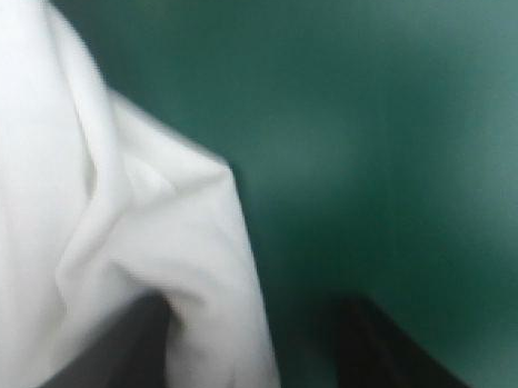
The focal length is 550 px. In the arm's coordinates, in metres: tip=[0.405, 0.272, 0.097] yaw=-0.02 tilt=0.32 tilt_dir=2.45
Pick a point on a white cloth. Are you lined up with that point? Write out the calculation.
White cloth: at (49, 205)
Spot straight below the gripper: (256, 333)
Error right in the image ≈ -0.043 m
Error up in the image ≈ 0.028 m
Image right, in the arm's axes = (cos(yaw), sin(yaw)) = (cos(-0.02), sin(-0.02)) = (1.000, -0.020)
Image up, in the arm's axes = (-sin(yaw), cos(yaw)) = (0.020, 1.000)
Move = error right × image right + error up × image up = -0.043 × (1.000, -0.020) + 0.028 × (0.020, 1.000) = (-0.042, 0.029) m
Target = tip + move = (0.405, 0.272) + (-0.042, 0.029) = (0.363, 0.301) m
Length of the move = √((-0.042)² + 0.029²) = 0.051 m
Lined up (within 0.02 m)? 0.051 ≥ 0.02, so no
